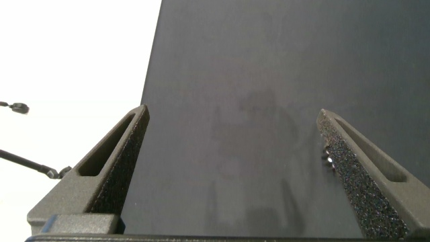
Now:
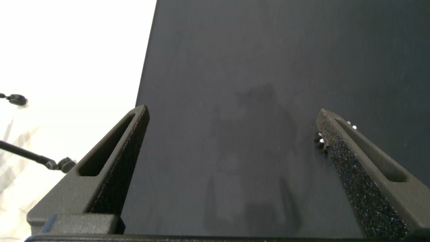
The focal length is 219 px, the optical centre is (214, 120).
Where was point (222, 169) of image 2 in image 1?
[223, 174]
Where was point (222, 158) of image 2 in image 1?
[223, 163]
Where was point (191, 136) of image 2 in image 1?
[192, 142]
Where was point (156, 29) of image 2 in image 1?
[155, 34]
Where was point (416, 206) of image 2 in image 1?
on the gripper
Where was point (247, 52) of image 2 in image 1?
[247, 56]
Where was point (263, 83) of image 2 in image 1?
[263, 87]
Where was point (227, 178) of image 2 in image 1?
[229, 183]
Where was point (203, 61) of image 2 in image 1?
[203, 66]
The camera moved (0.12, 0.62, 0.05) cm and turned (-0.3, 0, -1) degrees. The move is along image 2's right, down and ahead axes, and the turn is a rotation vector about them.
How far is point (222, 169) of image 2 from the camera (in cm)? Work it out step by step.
In image 1: (223, 174)
Lens distortion: small
Corrected for the turn = (223, 174) rotated by (0.3, 0, 1) degrees = (222, 173)
Disparity in y = 173 − 169 = 4 px, too small to triangulate
Depth by eye ≈ 33.9 cm
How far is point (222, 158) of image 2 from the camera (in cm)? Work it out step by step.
In image 1: (223, 163)
Lens distortion: small
Corrected for the turn = (223, 163) rotated by (0.3, 0, 1) degrees = (222, 162)
Disparity in y = 162 − 158 = 4 px, too small to triangulate
Depth by eye ≈ 34.4 cm
